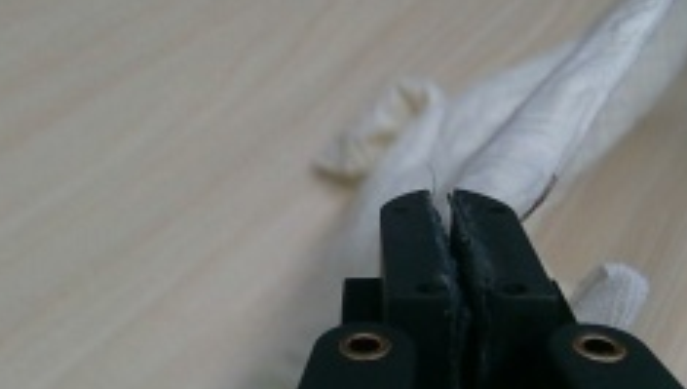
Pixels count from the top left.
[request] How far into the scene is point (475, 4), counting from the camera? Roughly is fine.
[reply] 0.37 meters
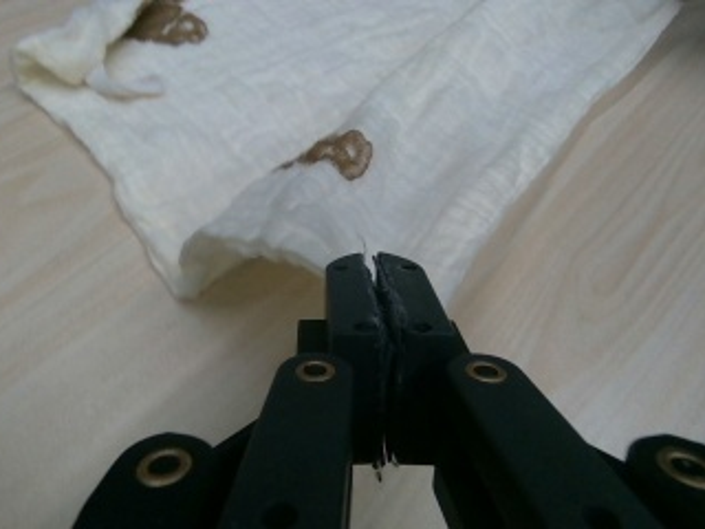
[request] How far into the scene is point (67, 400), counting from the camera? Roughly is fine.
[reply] 0.14 meters
